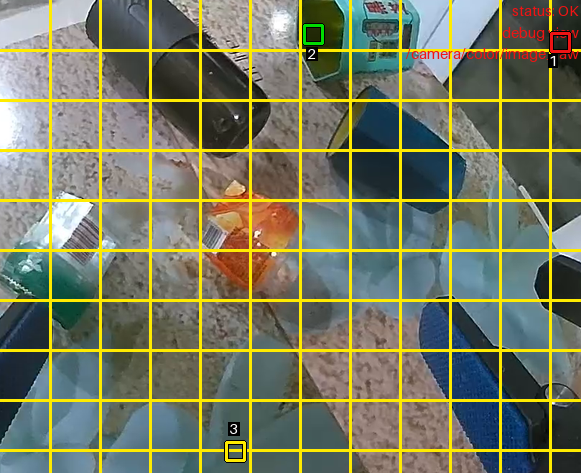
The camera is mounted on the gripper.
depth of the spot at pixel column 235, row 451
About 11.1 inches

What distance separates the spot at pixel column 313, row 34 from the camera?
About 17.0 inches

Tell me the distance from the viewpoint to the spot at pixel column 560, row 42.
About 25.0 inches

